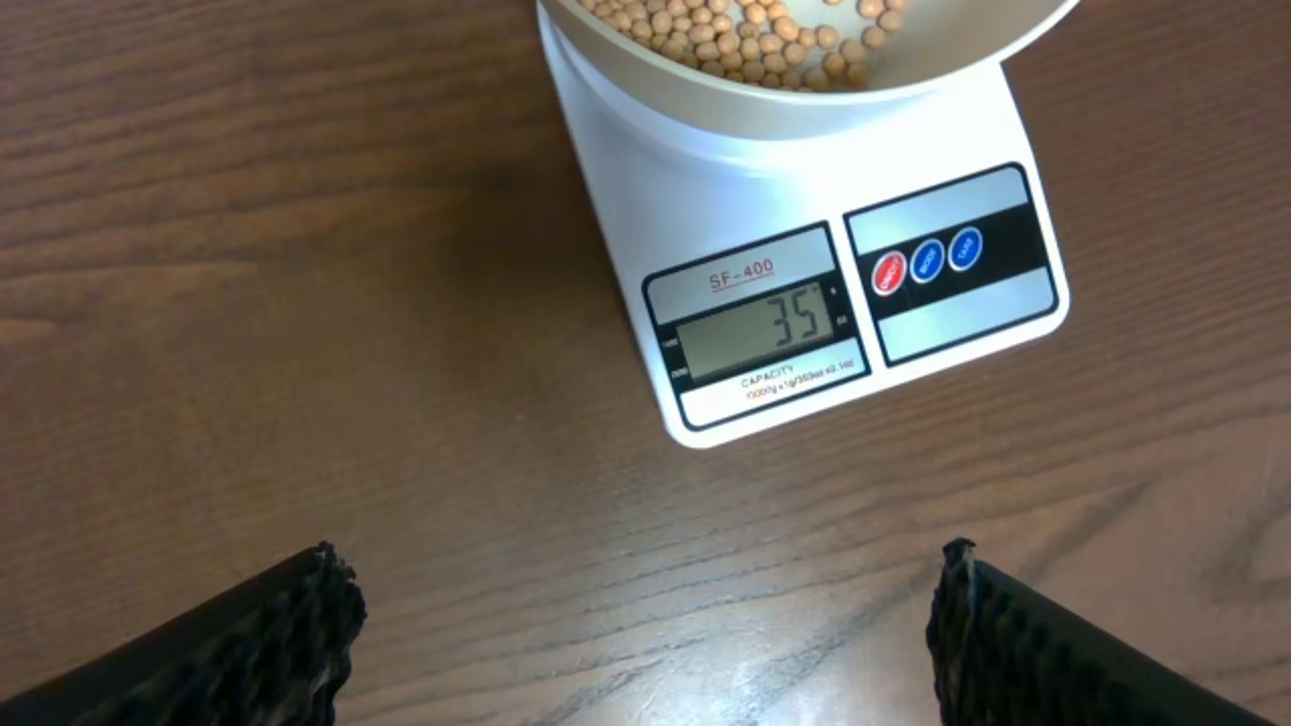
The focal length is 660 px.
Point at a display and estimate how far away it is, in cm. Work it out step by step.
Pixel: (777, 323)
Endpoints: (683, 354), (825, 308)
Span in pixels = sqrt((825 - 683)**2 + (354 - 308)**2) = 149 px
True span ~ 5.1 cm
Depth = focal length * true span / span in pixels = 660 * 5.1 / 149 = 22.6 cm
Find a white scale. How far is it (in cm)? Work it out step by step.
Pixel: (840, 263)
Endpoints: (604, 233), (1013, 102)
Span in pixels = sqrt((1013 - 604)**2 + (233 - 102)**2) = 429 px
True span ~ 15.1 cm
Depth = focal length * true span / span in pixels = 660 * 15.1 / 429 = 23.2 cm
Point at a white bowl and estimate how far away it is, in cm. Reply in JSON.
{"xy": [692, 93], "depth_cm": 15.2}
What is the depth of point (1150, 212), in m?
0.251
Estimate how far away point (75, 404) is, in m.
0.229
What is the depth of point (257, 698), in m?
0.081
